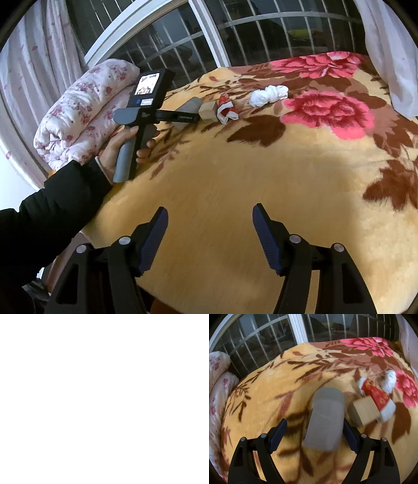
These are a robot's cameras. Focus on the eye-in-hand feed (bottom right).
Question: Would a ruler show the grey cup seen at column 325, row 418 as wider than 0.7 inches?
Answer: yes

Question: What distance separates the cardboard box seen at column 364, row 412 from the camera? Reply in plain English.
Answer: Its depth is about 4 inches.

